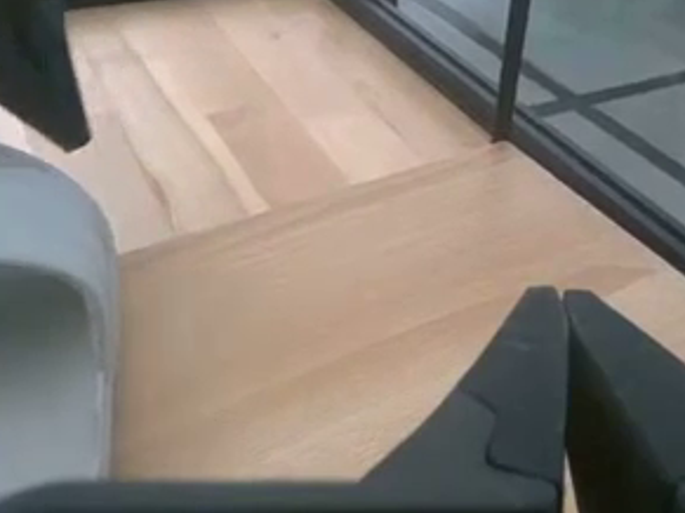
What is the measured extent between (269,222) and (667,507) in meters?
0.26

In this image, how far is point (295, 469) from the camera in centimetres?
22.2

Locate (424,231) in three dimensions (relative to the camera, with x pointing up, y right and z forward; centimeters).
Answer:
(1.0, 3.4, 30.8)

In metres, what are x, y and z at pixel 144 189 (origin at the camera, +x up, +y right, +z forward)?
(0.034, -0.096, 0.404)

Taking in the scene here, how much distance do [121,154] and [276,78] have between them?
0.392 feet

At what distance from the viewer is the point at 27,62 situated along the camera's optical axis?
1.075ft

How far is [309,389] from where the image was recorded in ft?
0.80

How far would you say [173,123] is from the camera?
18.01 inches

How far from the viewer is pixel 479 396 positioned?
0.235ft

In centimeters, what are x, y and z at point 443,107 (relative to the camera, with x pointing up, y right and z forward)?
(9.5, 6.5, 47.8)

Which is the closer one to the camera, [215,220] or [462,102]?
[215,220]

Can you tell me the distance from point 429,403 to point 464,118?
26.7cm

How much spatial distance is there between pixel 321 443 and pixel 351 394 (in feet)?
0.07

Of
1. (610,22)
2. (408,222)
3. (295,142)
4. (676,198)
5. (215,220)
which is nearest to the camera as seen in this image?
(408,222)

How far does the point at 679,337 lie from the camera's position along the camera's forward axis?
24.7 cm

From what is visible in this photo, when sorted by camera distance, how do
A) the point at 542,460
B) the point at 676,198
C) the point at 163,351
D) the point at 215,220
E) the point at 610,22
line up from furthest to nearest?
the point at 610,22, the point at 676,198, the point at 215,220, the point at 163,351, the point at 542,460

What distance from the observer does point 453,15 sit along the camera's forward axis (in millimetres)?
2481

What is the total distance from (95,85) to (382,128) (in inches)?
6.98

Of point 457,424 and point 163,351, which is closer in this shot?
point 457,424

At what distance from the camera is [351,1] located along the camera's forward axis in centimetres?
58.7

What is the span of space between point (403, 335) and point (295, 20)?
1.251ft

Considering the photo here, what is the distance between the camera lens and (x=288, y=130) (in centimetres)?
45.0

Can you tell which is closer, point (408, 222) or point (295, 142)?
point (408, 222)
